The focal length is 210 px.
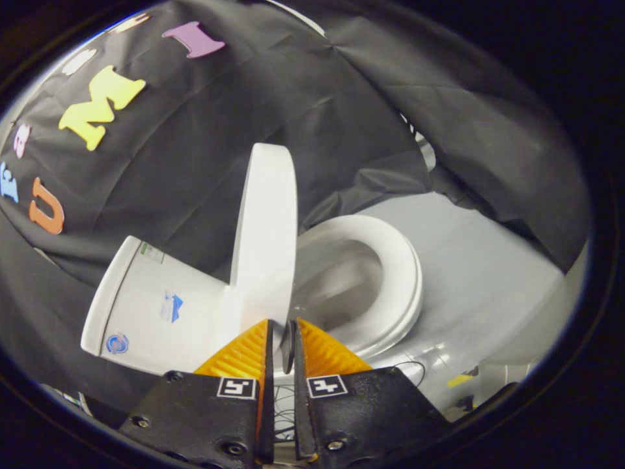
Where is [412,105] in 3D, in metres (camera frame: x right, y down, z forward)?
(0.320, -0.435, 0.449)

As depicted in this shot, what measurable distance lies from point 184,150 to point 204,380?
0.908 m

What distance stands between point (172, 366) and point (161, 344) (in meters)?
0.058

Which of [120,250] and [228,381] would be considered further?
[120,250]

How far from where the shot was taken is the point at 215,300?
19.65 inches

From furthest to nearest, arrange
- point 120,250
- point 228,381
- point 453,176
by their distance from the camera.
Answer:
1. point 453,176
2. point 120,250
3. point 228,381

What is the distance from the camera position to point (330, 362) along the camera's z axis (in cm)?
8.1

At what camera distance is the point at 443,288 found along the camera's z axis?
531 millimetres

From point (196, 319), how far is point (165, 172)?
27.69 inches

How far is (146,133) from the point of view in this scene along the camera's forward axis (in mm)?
538

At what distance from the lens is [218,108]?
0.622 m

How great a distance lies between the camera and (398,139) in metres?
0.759

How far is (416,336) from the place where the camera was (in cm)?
48.0

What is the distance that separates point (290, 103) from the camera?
2.236 ft

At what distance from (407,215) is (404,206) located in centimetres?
6.0

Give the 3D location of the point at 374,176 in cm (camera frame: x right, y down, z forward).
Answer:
(30.1, -31.2, 93.9)

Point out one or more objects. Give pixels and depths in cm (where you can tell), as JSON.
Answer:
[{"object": "thin dark cable", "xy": [424, 372]}, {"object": "tank", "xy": [152, 307], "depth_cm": 33.0}, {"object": "bowl", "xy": [340, 279]}, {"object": "pale grey floor", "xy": [477, 260]}, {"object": "seat ring", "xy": [399, 279]}]

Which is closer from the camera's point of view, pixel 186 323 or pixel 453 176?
pixel 186 323
